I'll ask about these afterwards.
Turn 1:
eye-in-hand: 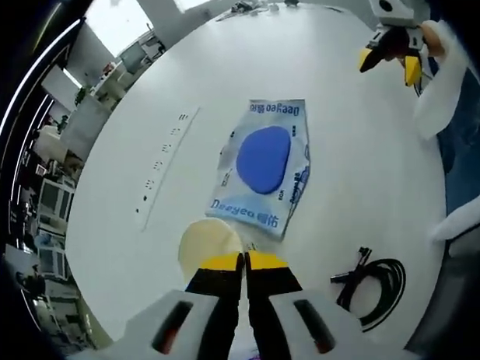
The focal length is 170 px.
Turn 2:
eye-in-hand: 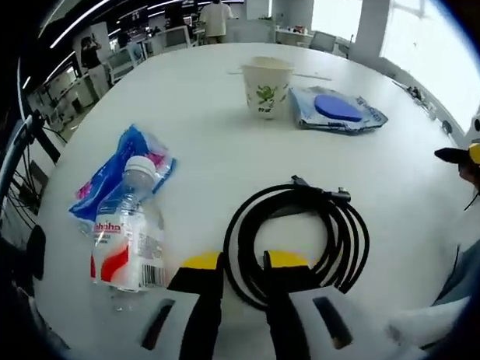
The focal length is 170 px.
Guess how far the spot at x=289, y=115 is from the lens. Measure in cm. 23.3
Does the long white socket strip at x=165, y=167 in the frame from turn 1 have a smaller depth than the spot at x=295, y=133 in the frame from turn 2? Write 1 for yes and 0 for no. 0
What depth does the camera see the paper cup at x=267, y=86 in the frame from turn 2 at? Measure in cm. 17.7
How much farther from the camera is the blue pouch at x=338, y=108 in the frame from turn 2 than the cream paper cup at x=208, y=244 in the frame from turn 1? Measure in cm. 9.7
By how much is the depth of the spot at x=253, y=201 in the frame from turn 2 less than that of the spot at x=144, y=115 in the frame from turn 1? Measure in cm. 26.7
